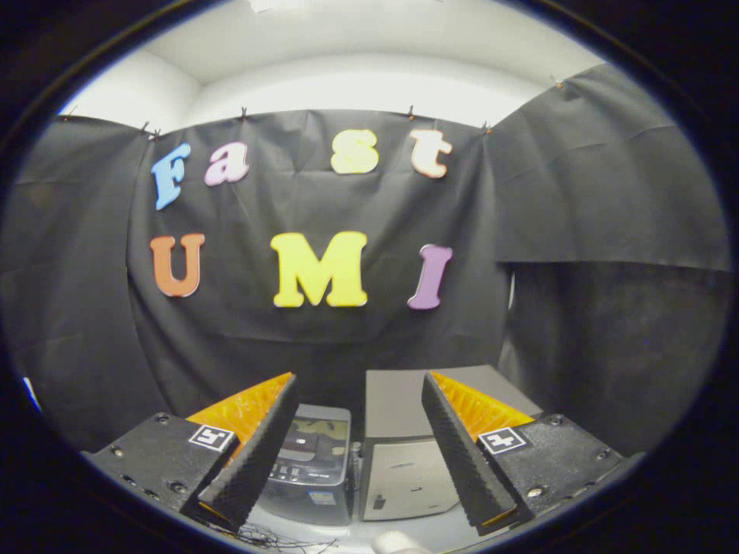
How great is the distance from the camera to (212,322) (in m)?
0.90

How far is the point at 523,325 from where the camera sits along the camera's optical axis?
873 mm

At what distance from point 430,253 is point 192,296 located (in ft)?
3.39

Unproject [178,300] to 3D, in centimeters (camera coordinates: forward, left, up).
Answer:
(86.2, 85.3, -11.8)

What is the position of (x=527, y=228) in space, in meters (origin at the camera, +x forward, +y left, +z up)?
(0.774, -0.592, 0.208)

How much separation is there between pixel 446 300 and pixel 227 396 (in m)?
1.18

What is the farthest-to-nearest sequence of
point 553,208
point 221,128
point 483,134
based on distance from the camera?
point 483,134 > point 221,128 > point 553,208

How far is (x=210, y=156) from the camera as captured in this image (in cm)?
82.9

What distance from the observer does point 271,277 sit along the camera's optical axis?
2.972 ft

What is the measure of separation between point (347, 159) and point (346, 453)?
118.1cm

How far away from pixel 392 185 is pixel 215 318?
0.98 metres

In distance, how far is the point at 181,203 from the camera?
826 millimetres

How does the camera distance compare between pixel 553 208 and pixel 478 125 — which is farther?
pixel 478 125

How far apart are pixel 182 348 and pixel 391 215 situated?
1173 millimetres

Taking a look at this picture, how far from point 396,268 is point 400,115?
852 millimetres

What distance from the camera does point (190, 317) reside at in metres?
0.88

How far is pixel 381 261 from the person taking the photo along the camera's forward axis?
37.24 inches

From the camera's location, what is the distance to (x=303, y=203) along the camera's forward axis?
900 millimetres

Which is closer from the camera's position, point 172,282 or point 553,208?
point 553,208

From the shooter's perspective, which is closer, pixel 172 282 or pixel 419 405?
pixel 419 405

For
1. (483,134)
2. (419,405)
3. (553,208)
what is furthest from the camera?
(483,134)

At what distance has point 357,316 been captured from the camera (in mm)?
953

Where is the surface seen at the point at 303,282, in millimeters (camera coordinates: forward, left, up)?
(916, 249, -21)
